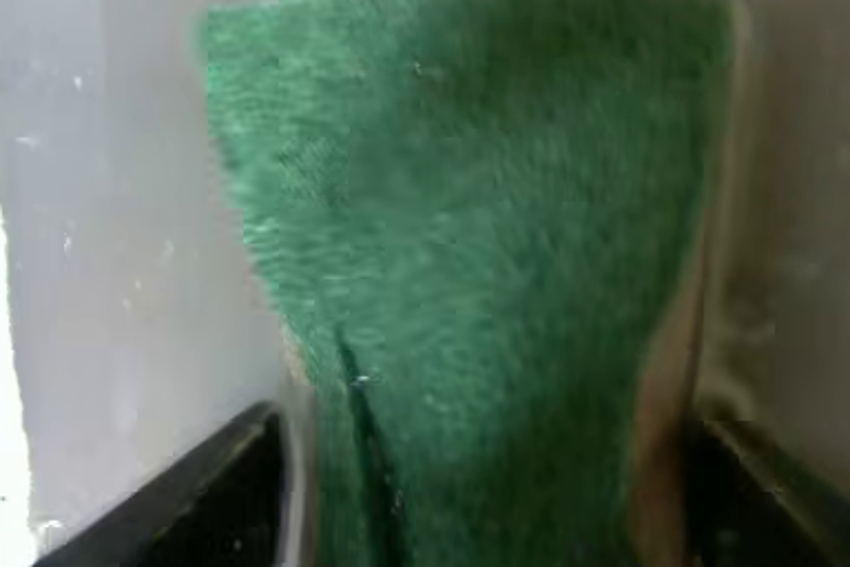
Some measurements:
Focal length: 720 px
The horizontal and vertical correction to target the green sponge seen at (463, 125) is 0 centimeters to the left and 5 centimeters up.
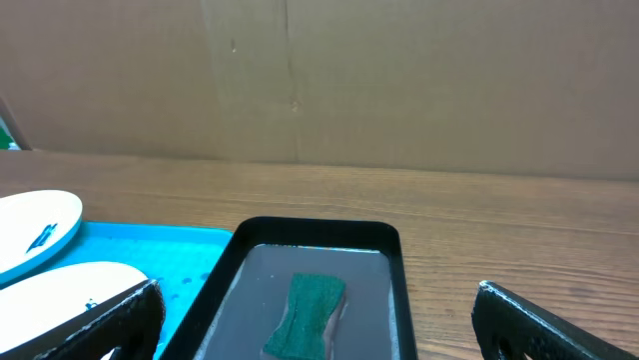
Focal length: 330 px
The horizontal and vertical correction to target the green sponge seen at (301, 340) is 1 centimeter to the left and 16 centimeters down.
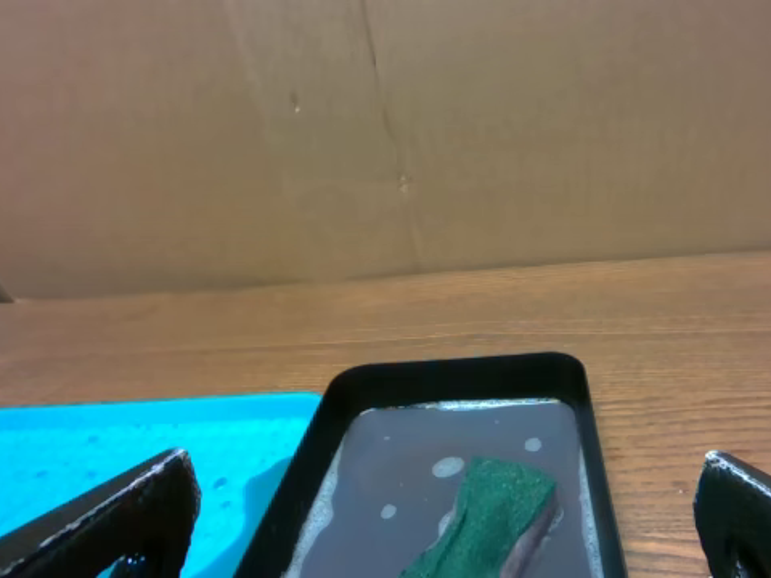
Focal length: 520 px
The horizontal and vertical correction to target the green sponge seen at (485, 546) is 2 centimeters to the right and 17 centimeters down.
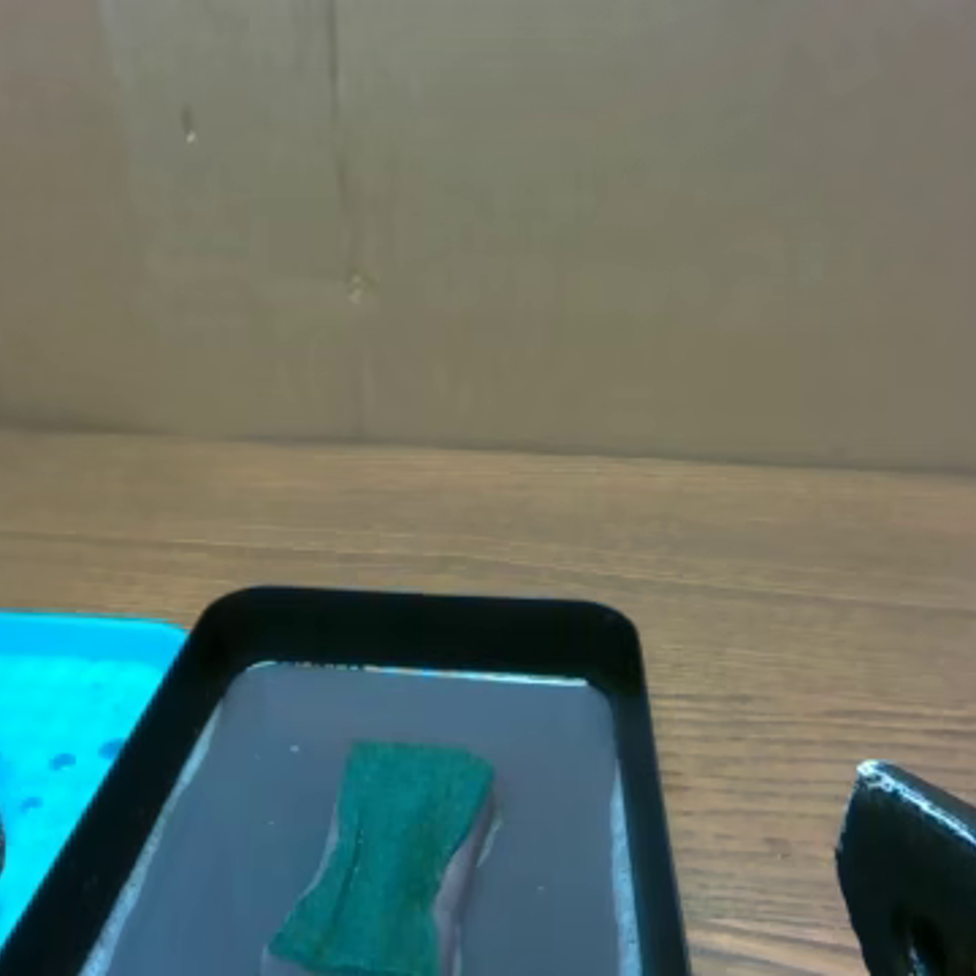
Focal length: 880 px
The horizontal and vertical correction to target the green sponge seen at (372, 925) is 1 centimeter to the left and 16 centimeters down.
